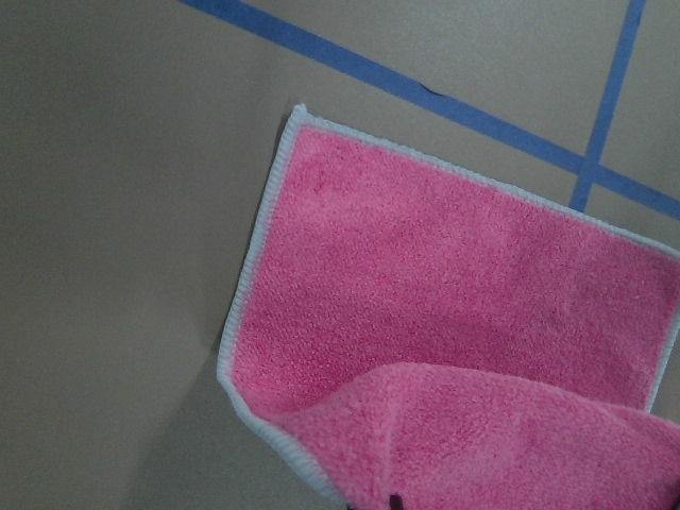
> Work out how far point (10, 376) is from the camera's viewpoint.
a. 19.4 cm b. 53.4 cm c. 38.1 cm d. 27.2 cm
a
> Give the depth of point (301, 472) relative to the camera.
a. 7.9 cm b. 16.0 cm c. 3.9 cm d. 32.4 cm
b
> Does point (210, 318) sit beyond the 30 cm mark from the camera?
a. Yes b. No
b
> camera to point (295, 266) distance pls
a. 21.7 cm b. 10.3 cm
a
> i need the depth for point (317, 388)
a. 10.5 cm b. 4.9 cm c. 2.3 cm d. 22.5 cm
d
